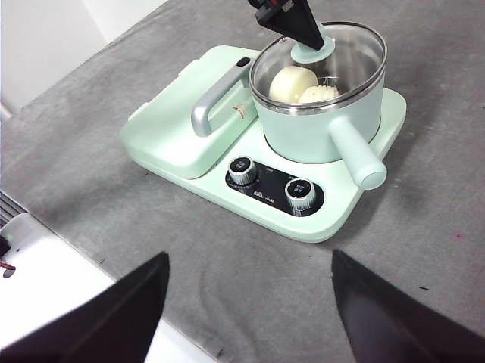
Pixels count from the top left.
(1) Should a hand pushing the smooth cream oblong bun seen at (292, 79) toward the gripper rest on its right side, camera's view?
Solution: yes
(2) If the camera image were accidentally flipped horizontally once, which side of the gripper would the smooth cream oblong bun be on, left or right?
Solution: left
